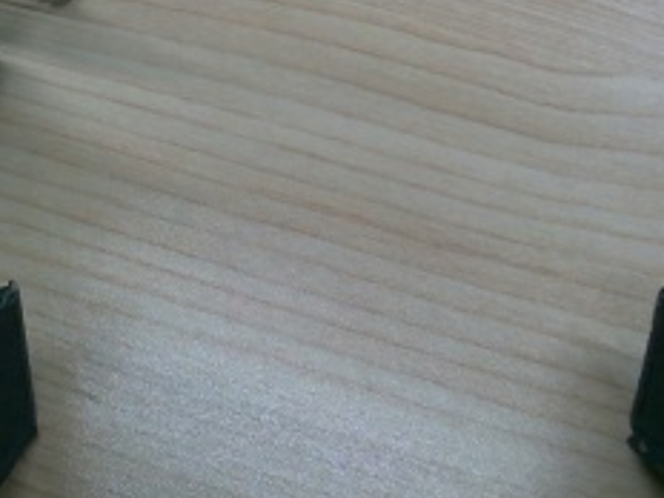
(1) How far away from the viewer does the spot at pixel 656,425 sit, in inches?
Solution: 3.3
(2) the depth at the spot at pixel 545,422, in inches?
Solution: 3.9
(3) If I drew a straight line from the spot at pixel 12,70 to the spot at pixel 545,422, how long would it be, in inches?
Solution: 4.8
